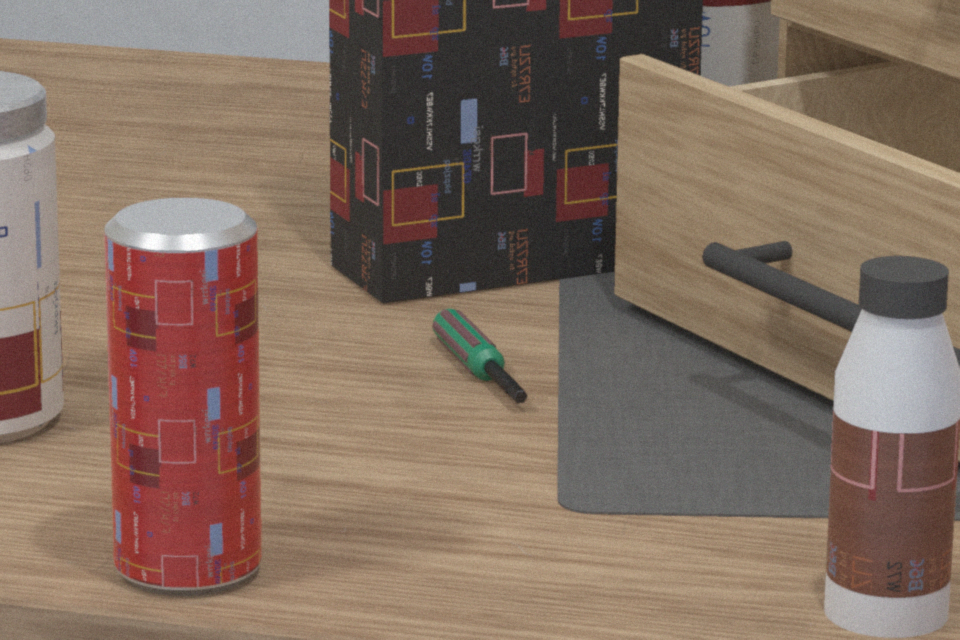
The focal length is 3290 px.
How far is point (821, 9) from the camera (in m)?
1.44
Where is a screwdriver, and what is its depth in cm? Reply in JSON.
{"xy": [475, 351], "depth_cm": 137.9}
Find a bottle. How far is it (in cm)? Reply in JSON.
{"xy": [894, 456], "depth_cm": 111.7}
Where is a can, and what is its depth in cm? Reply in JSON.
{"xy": [184, 394], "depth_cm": 113.8}
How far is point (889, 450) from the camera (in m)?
1.12
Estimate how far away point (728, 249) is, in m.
1.33
